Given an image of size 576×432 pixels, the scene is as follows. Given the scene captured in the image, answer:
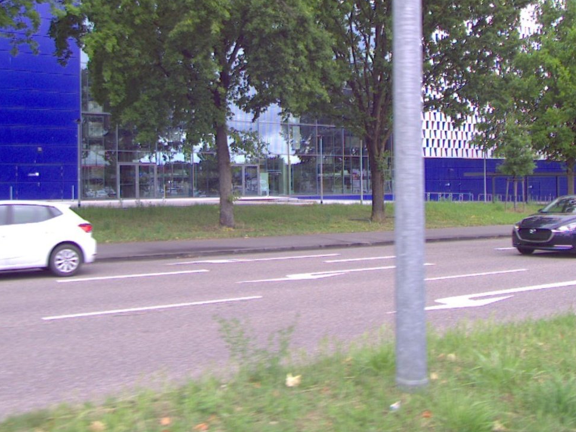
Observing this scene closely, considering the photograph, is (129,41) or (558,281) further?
(129,41)

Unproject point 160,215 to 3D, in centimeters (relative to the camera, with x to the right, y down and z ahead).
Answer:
(-506, -1, 2299)

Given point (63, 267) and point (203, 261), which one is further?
point (203, 261)

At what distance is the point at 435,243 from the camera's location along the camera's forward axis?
1670cm

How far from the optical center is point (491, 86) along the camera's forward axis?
27383 mm

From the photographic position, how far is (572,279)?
9.25m

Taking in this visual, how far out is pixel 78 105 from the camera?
1362 inches

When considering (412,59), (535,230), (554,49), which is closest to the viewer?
(412,59)

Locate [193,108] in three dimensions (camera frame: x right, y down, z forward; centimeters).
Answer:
(-325, -349, 1962)

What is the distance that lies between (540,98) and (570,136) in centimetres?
392

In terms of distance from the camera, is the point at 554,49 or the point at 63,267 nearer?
the point at 63,267

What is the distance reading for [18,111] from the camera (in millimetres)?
32433

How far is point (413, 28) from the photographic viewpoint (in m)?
3.67

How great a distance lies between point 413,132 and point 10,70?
111ft

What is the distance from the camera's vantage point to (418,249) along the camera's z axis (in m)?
3.78

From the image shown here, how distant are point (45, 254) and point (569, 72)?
3868 centimetres

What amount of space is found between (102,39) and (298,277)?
1065 centimetres

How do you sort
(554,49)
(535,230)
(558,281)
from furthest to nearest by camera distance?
(554,49) → (535,230) → (558,281)

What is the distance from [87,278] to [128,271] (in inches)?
38.9

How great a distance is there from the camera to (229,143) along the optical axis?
21875 mm

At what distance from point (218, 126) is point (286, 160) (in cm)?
2204

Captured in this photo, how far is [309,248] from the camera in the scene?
50.6 feet

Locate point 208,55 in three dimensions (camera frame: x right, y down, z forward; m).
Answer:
(-2.36, -4.56, 16.99)
